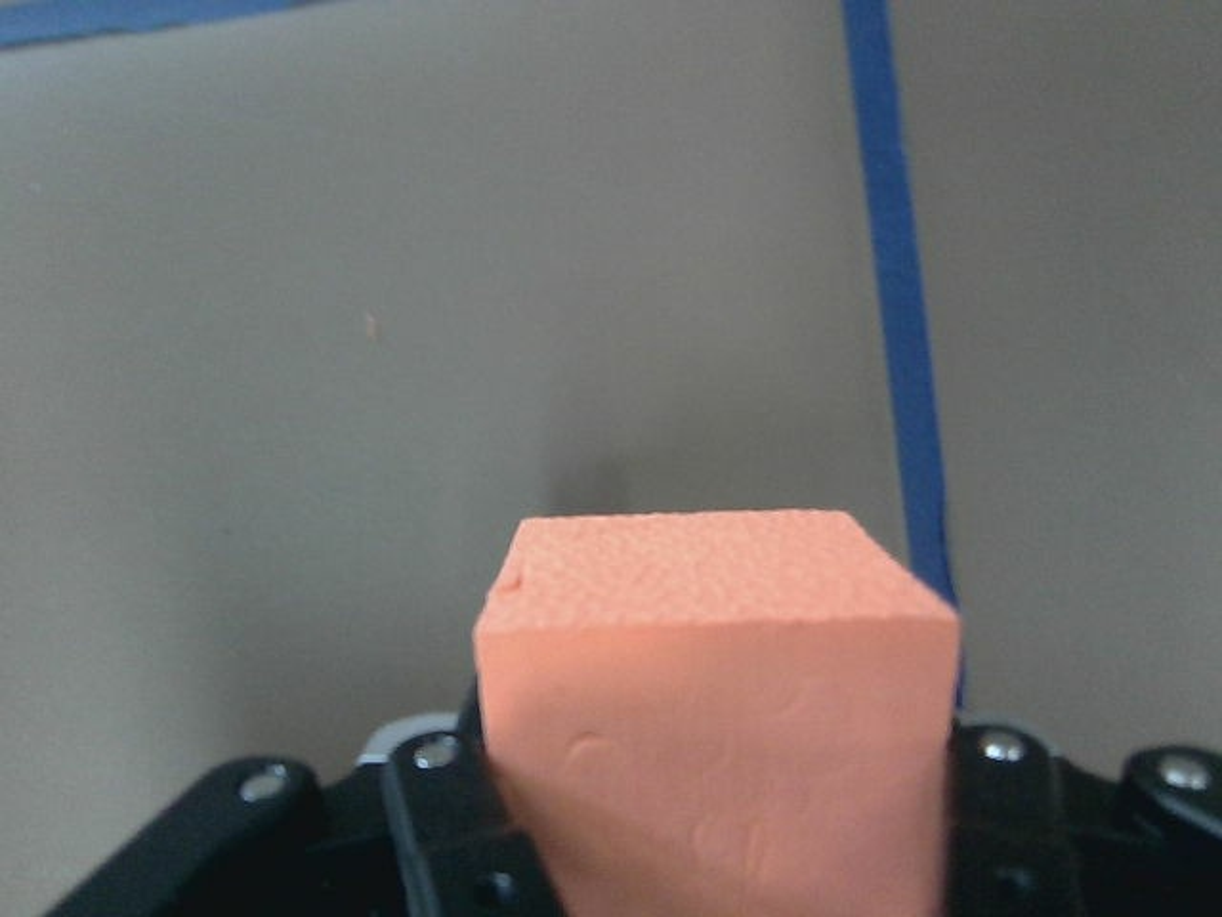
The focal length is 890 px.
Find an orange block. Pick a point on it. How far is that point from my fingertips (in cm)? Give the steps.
Where the fingertips would meet: at (691, 672), depth ≈ 15.9 cm
Orange block: at (718, 688), depth ≈ 10.6 cm
Forward = object depth - fingertip depth = 10.6 - 15.9 = -5.3 cm
Right of the fingertips ≈ -0.1 cm
Down from the fingertips ≈ -1.1 cm
Straight-line distance = √(forward² + right² + down²) = √((-5.3)² + (-0.1)² + (-1.1)²) = 5.4 cm
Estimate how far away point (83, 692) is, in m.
0.180
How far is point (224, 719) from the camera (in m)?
0.181
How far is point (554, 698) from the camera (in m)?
0.106
